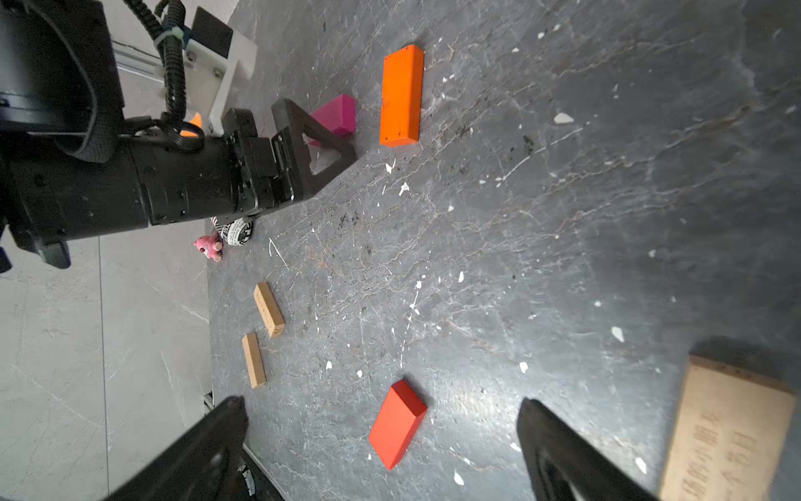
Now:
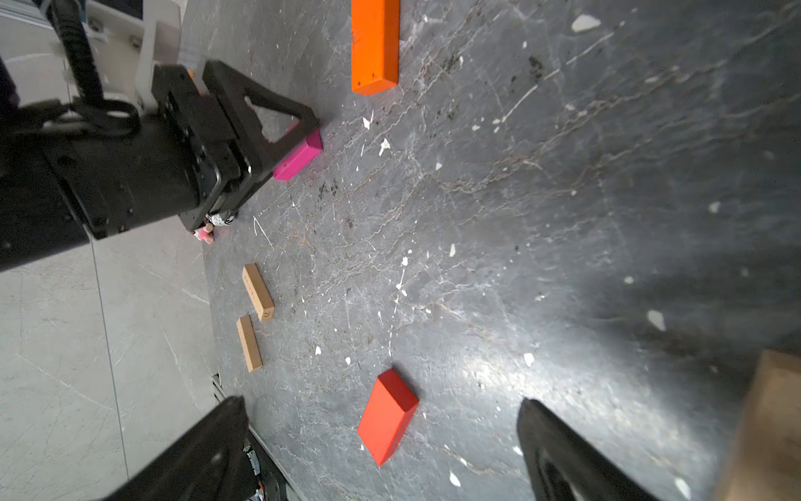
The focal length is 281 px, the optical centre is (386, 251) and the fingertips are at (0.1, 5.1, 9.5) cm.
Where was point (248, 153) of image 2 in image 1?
[293, 182]
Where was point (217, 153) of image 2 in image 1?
[259, 186]
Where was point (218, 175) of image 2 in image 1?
[256, 203]
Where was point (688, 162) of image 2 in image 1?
[634, 221]
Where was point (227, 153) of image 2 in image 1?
[268, 186]
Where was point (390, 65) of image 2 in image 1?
[414, 127]
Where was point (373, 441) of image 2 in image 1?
[384, 448]
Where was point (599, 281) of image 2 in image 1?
[576, 304]
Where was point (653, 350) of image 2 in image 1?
[616, 357]
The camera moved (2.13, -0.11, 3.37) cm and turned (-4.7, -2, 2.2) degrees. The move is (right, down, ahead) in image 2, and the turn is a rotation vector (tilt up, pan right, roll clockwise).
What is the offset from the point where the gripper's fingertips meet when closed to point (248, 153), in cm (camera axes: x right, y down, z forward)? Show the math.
Match in image 1: (293, 182)
Lens distortion: small
Without the rotation = (293, 182) rotated by (4.7, 2, -2.2) degrees = (299, 161)
Parallax in x = 299 - 248 = 51 px
Pixels from centre = 299 - 386 = -87 px
Depth = (focal length * move right - pixels from centre * move ahead) / parallax = (281 * 2.13 - (-87) * 3.37) / 51 = (598.53 - (-293.19)) / 51 = 891.72 / 51 = 17.5 cm
Right of the camera ≈ -8.6 cm
Down from the camera ≈ -5.7 cm
From the fingertips = (right, down, depth) - fingertips = (-8.6, -5.7, 17.5) - (0.1, 5.1, 9.5) = (-8.7, -10.8, 8.0) cm
Would closing now pinch that exact spot? no
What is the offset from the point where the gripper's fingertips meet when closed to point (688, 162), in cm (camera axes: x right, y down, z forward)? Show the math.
Match in image 1: (634, 221)
Lens distortion: small
Without the rotation = (634, 221) rotated by (4.7, 2, -2.2) degrees = (654, 186)
Parallax in x = 654 - 688 = -34 px
Pixels from centre = 654 - 386 = 268 px
Depth = (focal length * move right - pixels from centre * move ahead) / parallax = (281 * 2.13 - 268 * 3.37) / (-34) = (598.53 - 903.16) / (-34) = -304.63 / (-34) = 9.0 cm
Right of the camera ≈ 9.8 cm
Down from the camera ≈ -2.7 cm
From the fingertips = (right, down, depth) - fingertips = (9.8, -2.7, 9.0) - (0.1, 5.1, 9.5) = (9.7, -7.8, -0.5) cm
Would closing now pinch that exact spot? no
